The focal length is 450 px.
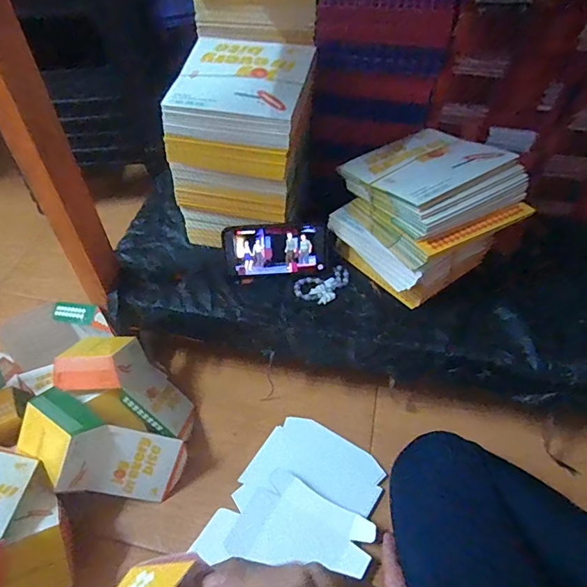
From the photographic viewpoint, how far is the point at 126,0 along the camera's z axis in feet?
2.842

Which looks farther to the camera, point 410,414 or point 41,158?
point 410,414

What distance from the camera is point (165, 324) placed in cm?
70.5

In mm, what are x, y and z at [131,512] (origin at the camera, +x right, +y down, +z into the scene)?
(-236, 320, 614)

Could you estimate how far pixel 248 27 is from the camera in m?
0.688

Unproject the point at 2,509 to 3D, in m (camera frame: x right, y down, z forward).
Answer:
(-0.341, 0.253, 0.484)

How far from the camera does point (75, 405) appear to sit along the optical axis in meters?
0.591

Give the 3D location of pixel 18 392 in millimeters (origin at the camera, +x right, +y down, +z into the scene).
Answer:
(-415, 152, 644)

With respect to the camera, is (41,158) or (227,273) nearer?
(41,158)

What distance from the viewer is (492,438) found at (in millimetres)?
691

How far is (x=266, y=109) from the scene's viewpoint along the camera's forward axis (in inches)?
23.90

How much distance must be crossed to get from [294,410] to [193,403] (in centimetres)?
17.0

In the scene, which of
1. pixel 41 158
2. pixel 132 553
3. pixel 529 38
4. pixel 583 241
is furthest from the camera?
pixel 583 241

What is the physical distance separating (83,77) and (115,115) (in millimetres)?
85

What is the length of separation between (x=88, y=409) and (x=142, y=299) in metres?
0.182

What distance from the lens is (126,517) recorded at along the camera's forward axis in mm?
609

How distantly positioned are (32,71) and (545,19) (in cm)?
61.6

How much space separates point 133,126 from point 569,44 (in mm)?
760

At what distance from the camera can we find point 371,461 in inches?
26.59

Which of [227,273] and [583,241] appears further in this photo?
[583,241]

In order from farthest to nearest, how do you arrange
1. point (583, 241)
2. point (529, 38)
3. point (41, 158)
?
point (583, 241) > point (529, 38) > point (41, 158)

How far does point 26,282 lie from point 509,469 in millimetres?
958

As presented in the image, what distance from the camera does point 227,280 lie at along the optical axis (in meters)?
0.716
